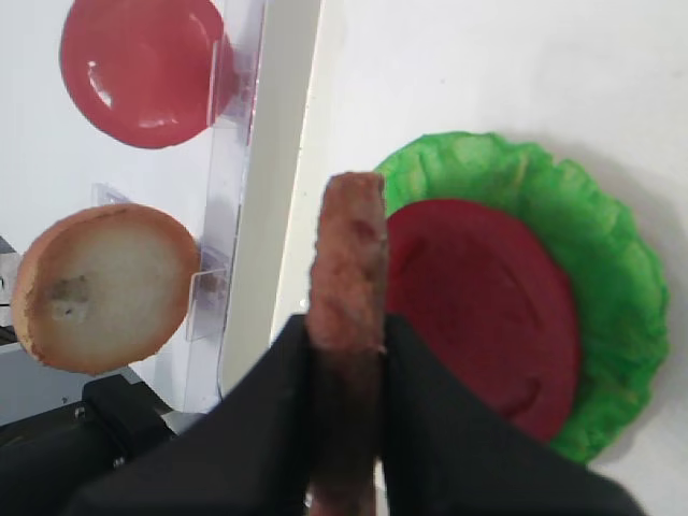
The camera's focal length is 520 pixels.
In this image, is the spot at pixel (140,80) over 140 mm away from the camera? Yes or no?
Yes
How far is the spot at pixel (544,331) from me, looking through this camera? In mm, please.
Roughly 149 mm.
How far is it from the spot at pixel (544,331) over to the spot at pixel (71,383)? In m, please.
1.075 m
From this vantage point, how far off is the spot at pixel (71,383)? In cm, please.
101.6 cm or so.
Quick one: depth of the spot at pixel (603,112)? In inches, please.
Estimated at 6.3 in.
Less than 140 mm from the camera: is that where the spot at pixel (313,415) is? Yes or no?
Yes
